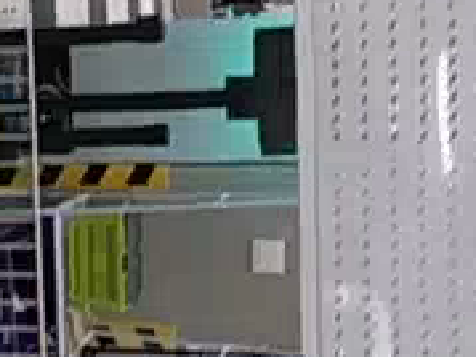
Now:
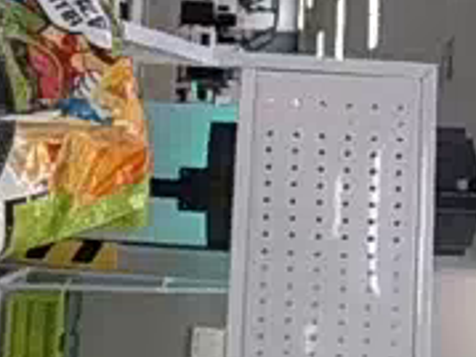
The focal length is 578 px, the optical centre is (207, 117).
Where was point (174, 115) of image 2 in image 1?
[211, 29]
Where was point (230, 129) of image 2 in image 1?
[278, 33]
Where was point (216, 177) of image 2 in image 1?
[269, 78]
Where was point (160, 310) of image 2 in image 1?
[219, 225]
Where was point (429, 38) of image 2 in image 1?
out of view
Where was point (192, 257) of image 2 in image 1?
[246, 172]
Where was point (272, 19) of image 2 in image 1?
out of view
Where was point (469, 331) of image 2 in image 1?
out of view
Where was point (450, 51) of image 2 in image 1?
out of view
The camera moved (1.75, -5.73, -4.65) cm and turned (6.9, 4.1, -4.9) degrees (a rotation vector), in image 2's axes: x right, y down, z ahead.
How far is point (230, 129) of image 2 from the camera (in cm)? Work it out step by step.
In image 1: (278, 33)
Lens distortion: small
Without the rotation = (278, 33) rotated by (-6.9, -4.1, 4.9) degrees = (240, 108)
Shift in y = 108 - 129 = -21 px
Pixels from centre = 108 - 117 = -9 px
Depth = (focal length * move down - pixels from centre * move ahead) / shift = (578 * (-5.73) - (-9) * (-4.65)) / (-21) = (-3311.94 - 41.85) / (-21) = -3353.79 / (-21) = 159.7 cm
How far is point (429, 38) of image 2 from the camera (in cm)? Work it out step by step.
In image 1: out of view, so can't triangulate
Depth by eye: about 441.0 cm
